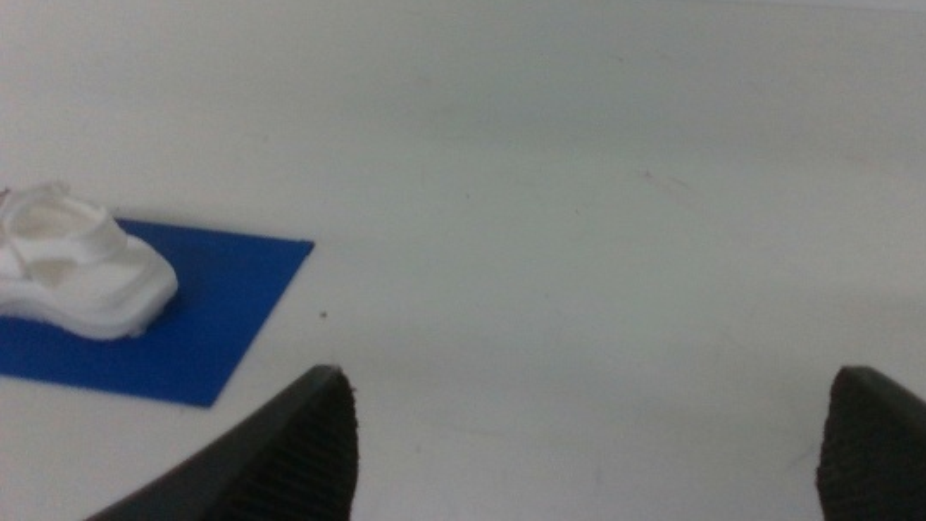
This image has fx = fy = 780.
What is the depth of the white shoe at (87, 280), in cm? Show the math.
Actual size ≈ 6.0 cm
Endpoints: (87, 202), (87, 337)
Size in the image = 337 - 202 = 135 px
Depth = focal length × actual size / size in the image = 780 × 6.0 / 135 = 34.7 cm
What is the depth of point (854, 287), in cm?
36.3
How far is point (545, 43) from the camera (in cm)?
54.3
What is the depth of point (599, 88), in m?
0.499
